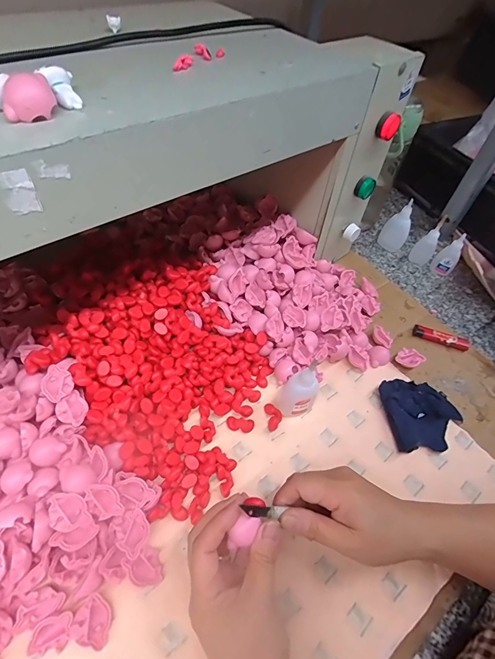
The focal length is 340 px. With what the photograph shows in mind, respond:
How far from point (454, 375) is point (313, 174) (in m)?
0.32

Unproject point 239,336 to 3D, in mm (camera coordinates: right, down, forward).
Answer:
(-11, 10, 440)

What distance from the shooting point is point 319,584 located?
0.31 m

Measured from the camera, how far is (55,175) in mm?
211

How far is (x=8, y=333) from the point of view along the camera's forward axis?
39.2 cm

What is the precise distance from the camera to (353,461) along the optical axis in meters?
0.38

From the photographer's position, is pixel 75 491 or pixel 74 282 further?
pixel 74 282

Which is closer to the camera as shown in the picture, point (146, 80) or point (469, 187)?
point (146, 80)

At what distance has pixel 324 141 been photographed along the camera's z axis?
0.36 metres

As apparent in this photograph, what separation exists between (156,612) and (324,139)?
1.532 feet

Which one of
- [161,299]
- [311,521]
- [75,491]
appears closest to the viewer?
[311,521]

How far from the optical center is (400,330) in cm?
51.2

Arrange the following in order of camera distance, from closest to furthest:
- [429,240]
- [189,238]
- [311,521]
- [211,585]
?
[211,585]
[311,521]
[189,238]
[429,240]

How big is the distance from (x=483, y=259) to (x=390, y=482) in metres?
0.45

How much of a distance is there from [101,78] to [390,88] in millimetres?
291

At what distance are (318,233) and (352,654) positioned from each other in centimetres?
44.9

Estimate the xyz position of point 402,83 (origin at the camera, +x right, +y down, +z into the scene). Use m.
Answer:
(0.167, -0.265, 0.371)

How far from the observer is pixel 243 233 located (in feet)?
1.67

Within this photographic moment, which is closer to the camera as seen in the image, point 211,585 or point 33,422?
point 211,585

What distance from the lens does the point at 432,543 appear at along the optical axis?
10.62 inches

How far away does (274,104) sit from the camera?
0.911 feet

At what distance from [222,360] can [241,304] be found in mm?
79

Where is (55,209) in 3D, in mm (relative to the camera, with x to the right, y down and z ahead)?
(-125, -79, 225)
